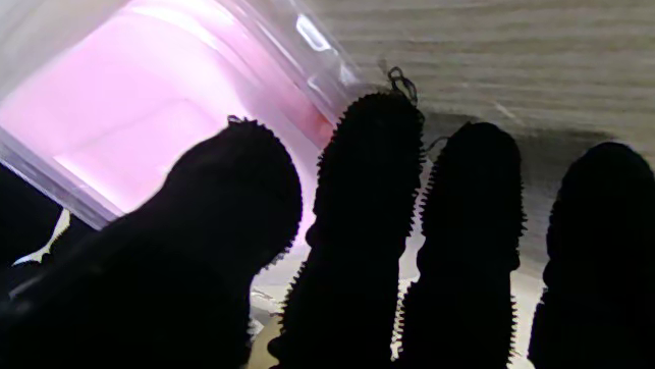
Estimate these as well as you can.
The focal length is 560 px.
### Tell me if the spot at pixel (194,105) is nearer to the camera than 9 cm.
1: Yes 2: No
2: No

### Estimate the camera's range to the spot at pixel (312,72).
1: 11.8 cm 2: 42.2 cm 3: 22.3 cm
1: 11.8 cm

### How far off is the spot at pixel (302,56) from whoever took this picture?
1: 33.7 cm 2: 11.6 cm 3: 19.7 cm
2: 11.6 cm

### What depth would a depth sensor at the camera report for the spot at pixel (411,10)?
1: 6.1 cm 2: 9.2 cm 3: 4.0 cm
2: 9.2 cm

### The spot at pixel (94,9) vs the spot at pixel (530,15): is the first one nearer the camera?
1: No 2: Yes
1: No

